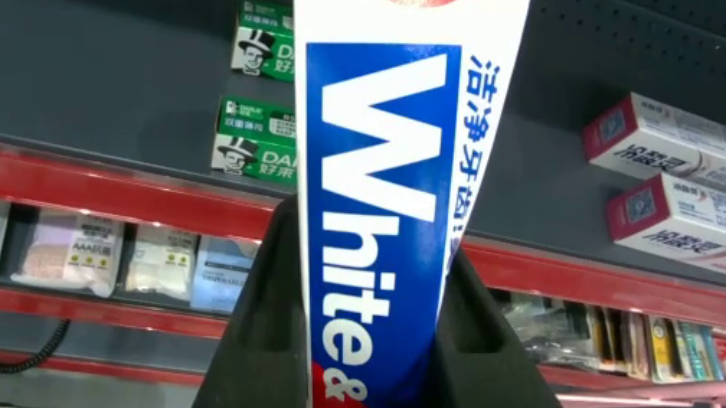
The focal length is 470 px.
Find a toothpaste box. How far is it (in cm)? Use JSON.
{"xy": [682, 221], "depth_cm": 39.8}
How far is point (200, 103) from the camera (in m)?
0.37
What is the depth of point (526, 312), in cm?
80.6
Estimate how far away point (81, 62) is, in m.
0.35
